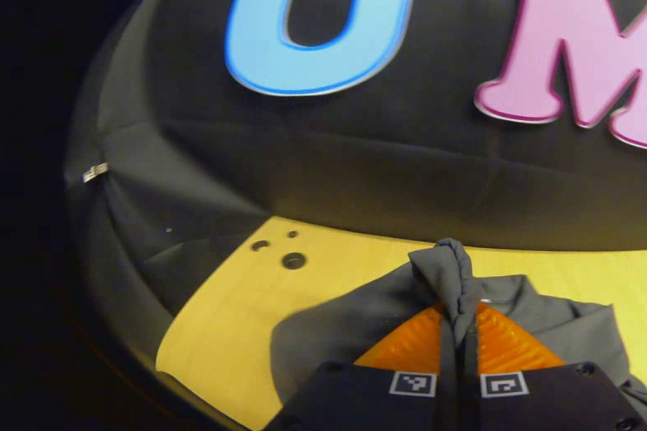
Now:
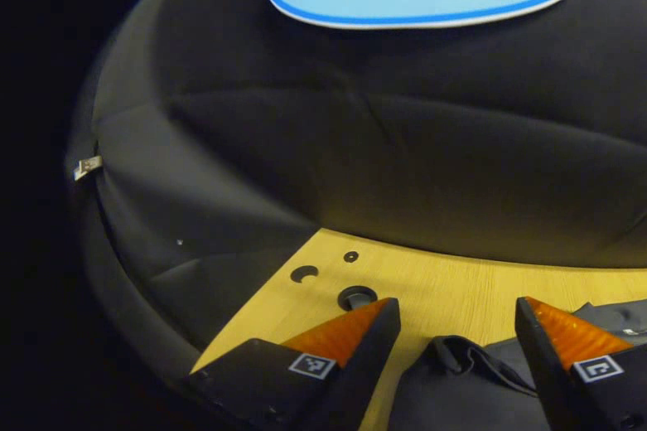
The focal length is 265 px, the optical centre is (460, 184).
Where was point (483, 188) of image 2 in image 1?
[361, 184]
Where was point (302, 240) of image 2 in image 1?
[257, 226]
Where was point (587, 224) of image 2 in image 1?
[440, 209]
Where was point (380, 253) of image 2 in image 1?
[313, 232]
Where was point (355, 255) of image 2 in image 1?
[295, 234]
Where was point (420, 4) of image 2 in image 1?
[307, 81]
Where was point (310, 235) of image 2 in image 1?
[263, 222]
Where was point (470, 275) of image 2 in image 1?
[371, 248]
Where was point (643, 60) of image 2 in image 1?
[443, 95]
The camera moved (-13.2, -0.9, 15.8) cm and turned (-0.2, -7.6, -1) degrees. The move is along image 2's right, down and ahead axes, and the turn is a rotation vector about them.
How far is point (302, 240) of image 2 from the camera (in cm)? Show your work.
In image 1: (257, 226)
Lens distortion: too large to triangulate
Estimated depth ≈ 43.1 cm
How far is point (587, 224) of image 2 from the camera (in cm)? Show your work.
In image 1: (440, 209)
Lens distortion: too large to triangulate
Estimated depth ≈ 30.1 cm
